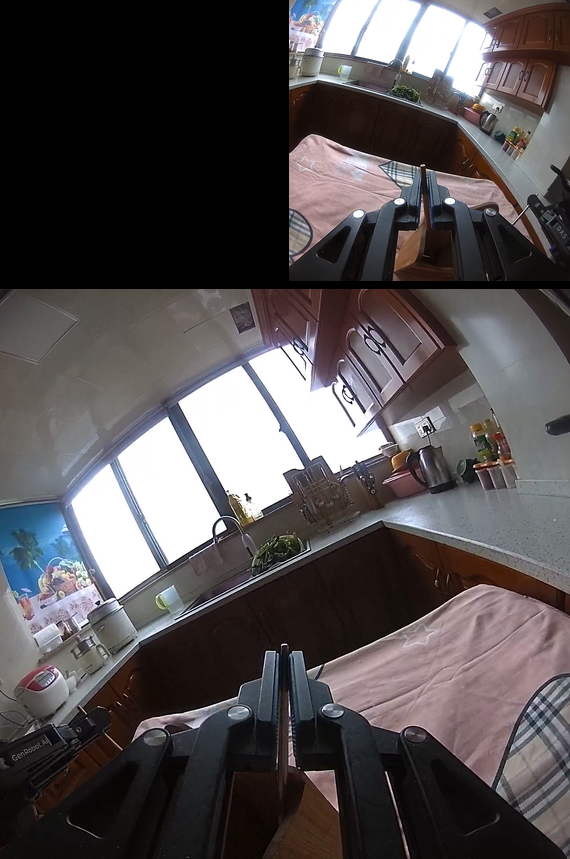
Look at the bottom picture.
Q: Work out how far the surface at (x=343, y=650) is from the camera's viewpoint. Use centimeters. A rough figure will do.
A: 130 cm
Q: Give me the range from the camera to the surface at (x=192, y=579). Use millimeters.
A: 1821 mm
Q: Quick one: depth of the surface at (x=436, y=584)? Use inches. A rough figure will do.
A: 30 in
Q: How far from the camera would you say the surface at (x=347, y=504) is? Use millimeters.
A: 1486 mm
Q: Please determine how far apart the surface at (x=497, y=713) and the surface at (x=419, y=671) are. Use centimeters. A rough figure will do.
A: 14 cm
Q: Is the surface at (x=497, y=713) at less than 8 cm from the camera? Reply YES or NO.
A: NO
